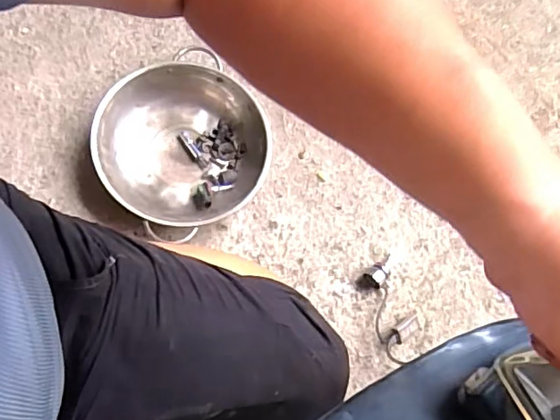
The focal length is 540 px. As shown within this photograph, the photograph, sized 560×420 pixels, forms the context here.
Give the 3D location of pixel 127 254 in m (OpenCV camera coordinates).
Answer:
(-0.151, 0.044, 0.533)

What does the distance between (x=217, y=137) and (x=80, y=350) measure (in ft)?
1.629

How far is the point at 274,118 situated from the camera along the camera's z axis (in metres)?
0.923

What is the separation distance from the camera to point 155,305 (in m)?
0.507

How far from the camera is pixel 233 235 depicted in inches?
33.69

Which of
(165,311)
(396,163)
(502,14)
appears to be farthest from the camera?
(502,14)

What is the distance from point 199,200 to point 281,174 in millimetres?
145

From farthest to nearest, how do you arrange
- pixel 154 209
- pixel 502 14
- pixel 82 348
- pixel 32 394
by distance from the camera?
1. pixel 502 14
2. pixel 154 209
3. pixel 82 348
4. pixel 32 394

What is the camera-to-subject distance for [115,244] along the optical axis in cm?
54.3

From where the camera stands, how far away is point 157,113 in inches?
34.34

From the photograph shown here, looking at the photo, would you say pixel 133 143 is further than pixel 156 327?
Yes

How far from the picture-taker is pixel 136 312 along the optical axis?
1.620ft

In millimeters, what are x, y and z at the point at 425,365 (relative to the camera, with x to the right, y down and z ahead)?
(113, 121, 419)

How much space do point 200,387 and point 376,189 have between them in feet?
1.656

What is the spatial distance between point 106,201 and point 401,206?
473 millimetres

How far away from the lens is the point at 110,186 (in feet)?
2.576

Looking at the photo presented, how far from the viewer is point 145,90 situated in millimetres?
854

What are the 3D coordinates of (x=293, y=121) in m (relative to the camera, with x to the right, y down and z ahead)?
(0.024, -0.151, 0.923)

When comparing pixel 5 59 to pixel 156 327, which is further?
pixel 5 59

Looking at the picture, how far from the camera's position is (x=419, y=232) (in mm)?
899

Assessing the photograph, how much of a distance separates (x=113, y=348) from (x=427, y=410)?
267mm

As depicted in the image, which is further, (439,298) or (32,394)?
(439,298)

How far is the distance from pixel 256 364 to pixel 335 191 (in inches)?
17.10
